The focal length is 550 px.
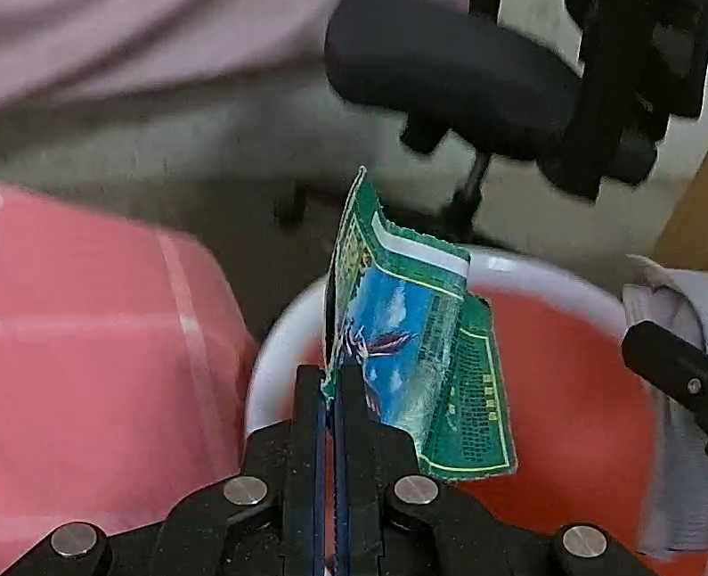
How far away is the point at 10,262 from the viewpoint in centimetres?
23.6

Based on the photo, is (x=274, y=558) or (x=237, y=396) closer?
(x=274, y=558)

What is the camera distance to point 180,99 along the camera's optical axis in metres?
0.986

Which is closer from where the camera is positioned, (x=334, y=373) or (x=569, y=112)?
(x=334, y=373)

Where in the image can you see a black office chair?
(496, 69)

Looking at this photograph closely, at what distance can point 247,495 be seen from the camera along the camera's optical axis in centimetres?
7.9

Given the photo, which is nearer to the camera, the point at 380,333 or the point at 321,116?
the point at 380,333

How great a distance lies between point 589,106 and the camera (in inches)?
18.68

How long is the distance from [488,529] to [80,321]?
211mm

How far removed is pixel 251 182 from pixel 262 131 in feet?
0.402

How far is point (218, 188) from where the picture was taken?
1.135m

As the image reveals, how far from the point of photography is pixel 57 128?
917 millimetres

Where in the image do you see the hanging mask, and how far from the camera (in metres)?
(679, 445), 0.163 metres

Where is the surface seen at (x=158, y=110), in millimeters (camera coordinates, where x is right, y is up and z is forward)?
(-383, 346, 984)

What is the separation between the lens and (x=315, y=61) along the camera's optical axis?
103.2 centimetres

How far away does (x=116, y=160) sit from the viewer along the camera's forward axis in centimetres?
102.1

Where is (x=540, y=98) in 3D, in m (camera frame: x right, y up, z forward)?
(0.208, 0.204, 0.552)

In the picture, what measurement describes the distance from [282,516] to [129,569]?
25 mm

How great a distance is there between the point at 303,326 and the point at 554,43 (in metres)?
1.233
